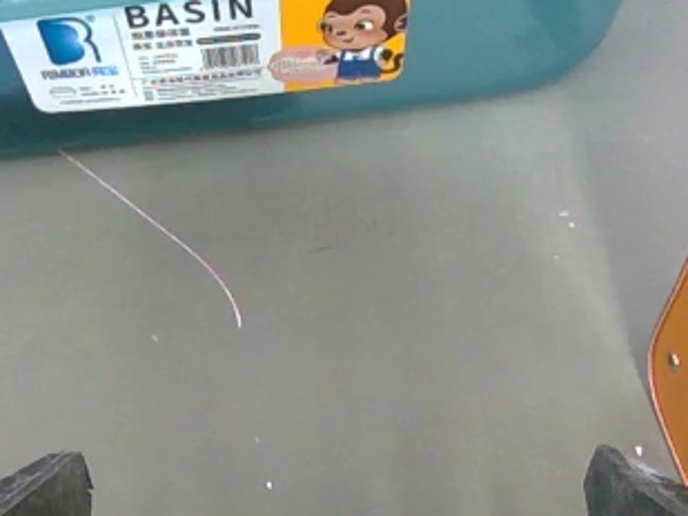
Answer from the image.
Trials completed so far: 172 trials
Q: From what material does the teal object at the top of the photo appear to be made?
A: Smooth plastic
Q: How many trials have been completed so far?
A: A total of 172 trials have been completed so far.
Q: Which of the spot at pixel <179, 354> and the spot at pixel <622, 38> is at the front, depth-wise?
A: The spot at pixel <179, 354>
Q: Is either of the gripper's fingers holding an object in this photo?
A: No, neither of the visible fingers is holding anything.
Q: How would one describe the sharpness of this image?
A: The image is somewhat soft, and the smaller print is difficult to read.
